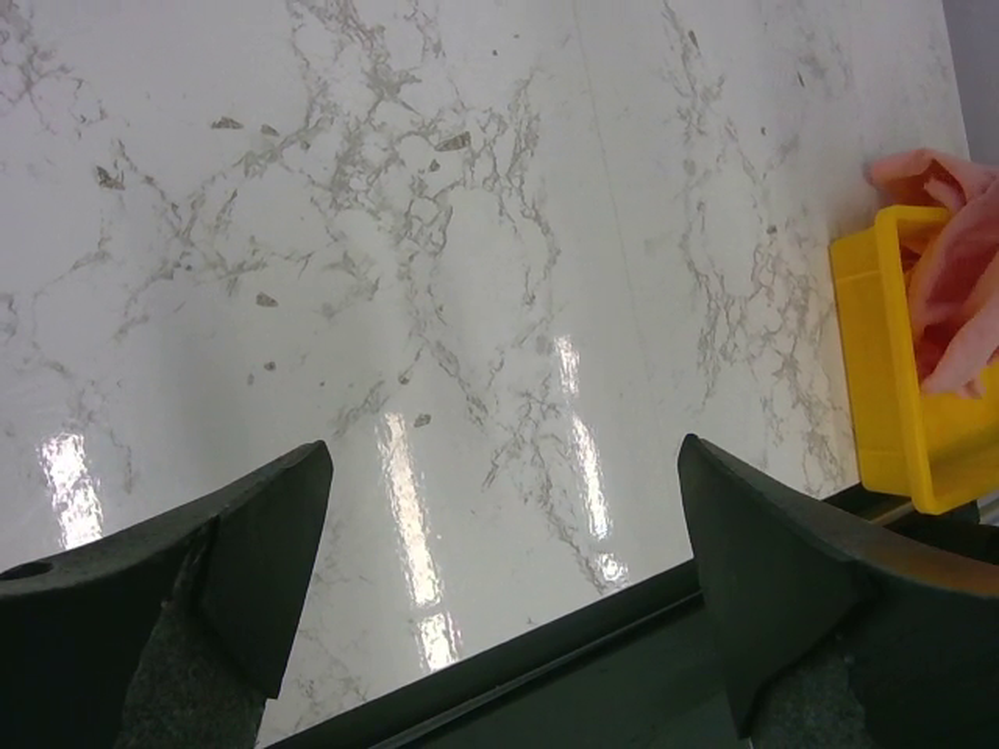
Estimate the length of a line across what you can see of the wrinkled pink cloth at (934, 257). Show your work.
Actual size ≈ 21.5 cm
Edge pixels: (934, 152), (934, 392)
Size in pixels = 392 − 152 = 240 px
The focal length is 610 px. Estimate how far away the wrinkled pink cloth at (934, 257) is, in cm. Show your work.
Distance from the camera = focal length × actual size / size in pixels = 610 × 21.5 / 240 = 54.6 cm
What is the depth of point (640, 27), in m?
0.45
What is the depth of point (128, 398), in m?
0.28
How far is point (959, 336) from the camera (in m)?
0.50
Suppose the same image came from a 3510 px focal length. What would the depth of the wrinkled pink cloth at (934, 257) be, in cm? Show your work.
Distance from the camera = focal length × actual size / size in pixels = 3510 × 21.5 / 240 = 314.4 cm
